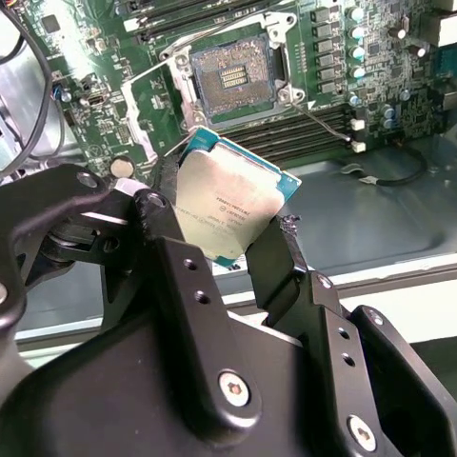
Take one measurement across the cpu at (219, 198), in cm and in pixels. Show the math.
Physical span ≈ 4.0 cm
Edges: (177, 174), (267, 226)
Apparent span = sqrt((267 - 177)^2 + (226 - 174)^2) = 104 px
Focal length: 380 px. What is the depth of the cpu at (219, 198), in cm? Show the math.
Distance from the camera = focal length * physical span / apparent span = 380 * 4.0 / 104 = 14.6 cm
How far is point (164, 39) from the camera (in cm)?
27.7
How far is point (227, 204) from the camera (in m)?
0.144
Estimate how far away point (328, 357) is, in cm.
8.2
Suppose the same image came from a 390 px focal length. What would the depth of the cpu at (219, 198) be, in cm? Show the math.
Distance from the camera = focal length * physical span / apparent span = 390 * 4.0 / 104 = 15.0 cm
